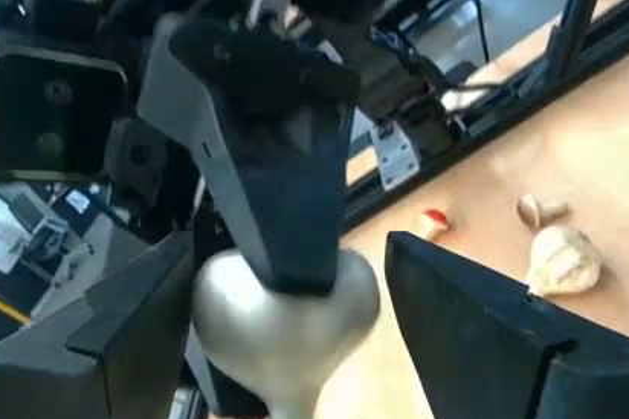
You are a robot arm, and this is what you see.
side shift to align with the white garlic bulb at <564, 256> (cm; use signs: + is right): +20.4
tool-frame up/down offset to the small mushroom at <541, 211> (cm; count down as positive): +12.0
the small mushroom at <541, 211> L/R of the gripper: right
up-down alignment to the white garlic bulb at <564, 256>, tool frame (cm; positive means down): +11.7
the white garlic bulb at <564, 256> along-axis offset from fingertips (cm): 20.3
